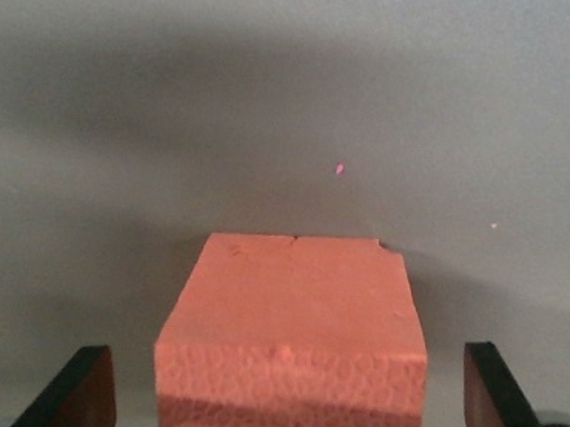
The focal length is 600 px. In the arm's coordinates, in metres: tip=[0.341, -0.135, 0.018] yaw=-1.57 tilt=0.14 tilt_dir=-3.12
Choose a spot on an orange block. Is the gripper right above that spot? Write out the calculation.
Orange block: pixel (290, 349)
Going straight down, the gripper lands at: (291, 353)
Error right in the picture ≈ 0.002 m
Error up in the picture ≈ 0.024 m
Picture right, in the arm's axes = (cos(yaw), sin(yaw)) = (cos(-1.57), sin(-1.57)) = (0.001, -1.000)
Picture up, in the arm's axes = (-sin(yaw), cos(yaw)) = (1.000, 0.001)
Move = error right · picture right + error up · picture up = 0.002 · (0.001, -1.000) + 0.024 · (1.000, 0.001) = (0.024, -0.002) m
Target = tip + move = (0.341, -0.135) + (0.024, -0.002) = (0.365, -0.137) m
Distance to move = √(0.024² + (-0.002)²) = 0.024 m
Lined up (within 0.02 m)? 0.024 ≥ 0.02, so no
